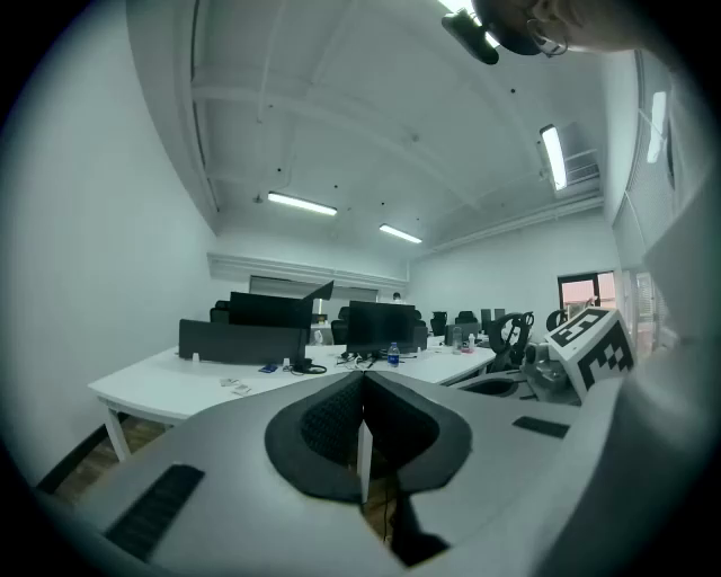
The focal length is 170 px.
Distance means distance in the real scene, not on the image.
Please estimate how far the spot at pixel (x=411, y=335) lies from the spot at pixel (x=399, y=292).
3.70 m

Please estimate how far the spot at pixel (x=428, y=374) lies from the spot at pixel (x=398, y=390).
1.10 m

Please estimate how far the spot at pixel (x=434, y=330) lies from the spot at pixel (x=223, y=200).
5.53 m

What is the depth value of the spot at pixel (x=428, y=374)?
0.97 m

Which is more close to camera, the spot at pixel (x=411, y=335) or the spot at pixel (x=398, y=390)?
The spot at pixel (x=398, y=390)

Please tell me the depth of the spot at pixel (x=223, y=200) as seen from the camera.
2.95 m

